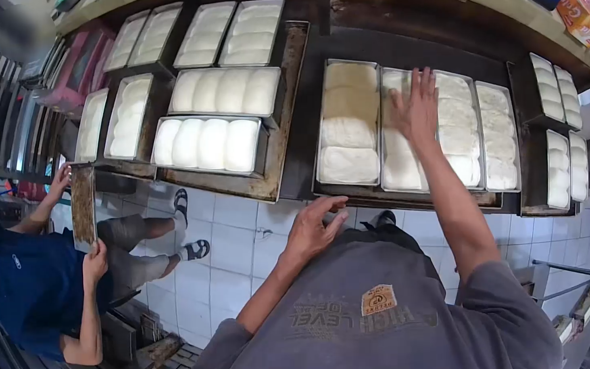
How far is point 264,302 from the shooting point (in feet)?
1.432

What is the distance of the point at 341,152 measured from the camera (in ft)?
1.840

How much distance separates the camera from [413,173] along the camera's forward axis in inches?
21.12

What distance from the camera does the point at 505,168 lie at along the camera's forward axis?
499 millimetres

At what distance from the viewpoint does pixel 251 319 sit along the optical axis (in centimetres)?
42.3

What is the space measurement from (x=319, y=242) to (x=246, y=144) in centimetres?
29.6

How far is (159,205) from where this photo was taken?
161.6 cm

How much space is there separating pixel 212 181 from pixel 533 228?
2.240m

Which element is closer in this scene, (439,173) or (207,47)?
(439,173)

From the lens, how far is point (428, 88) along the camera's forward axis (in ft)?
1.527

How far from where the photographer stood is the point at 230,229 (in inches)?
61.42

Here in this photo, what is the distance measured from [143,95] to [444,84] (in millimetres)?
852

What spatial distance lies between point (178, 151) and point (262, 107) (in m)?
0.260

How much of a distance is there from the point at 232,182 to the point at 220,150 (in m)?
0.151

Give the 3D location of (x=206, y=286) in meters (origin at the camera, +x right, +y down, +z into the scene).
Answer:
(-0.642, 0.729, 1.586)

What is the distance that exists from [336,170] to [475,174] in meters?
0.373

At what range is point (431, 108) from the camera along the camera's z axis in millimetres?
458

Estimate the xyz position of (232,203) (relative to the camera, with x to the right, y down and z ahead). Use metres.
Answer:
(-0.410, 0.126, 1.582)

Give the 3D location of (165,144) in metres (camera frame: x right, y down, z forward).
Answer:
(-0.369, -0.104, 0.622)
